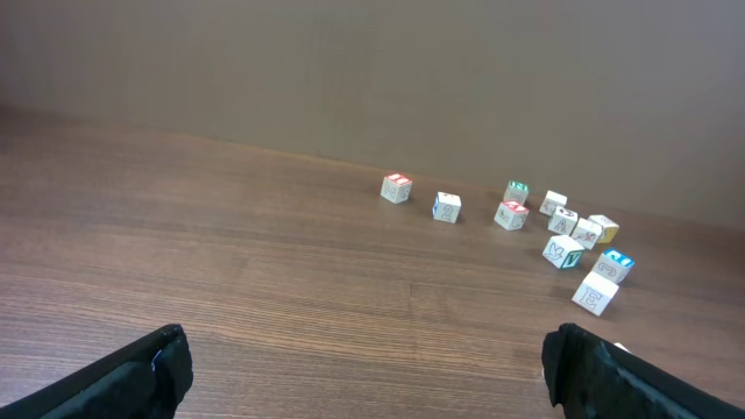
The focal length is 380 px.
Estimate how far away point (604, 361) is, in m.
0.076
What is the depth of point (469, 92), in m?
0.561
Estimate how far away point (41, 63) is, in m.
0.531
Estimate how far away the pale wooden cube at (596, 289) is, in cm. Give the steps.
Physical span ≈ 3.7 cm
Endpoints: (585, 308), (604, 278)
Span in the image = √((604 - 585)² + (308 - 278)²) = 36 px
Depth = focal length · physical span / span in the image = 380 · 3.7 / 36 = 39.1 cm
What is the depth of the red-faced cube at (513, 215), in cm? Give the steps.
Physical span ≈ 4.0 cm
Endpoints: (498, 208), (524, 221)
Span in the image = √((524 - 498)² + (221 - 208)²) = 29 px
Depth = focal length · physical span / span in the image = 380 · 4.0 / 29 = 52.4 cm
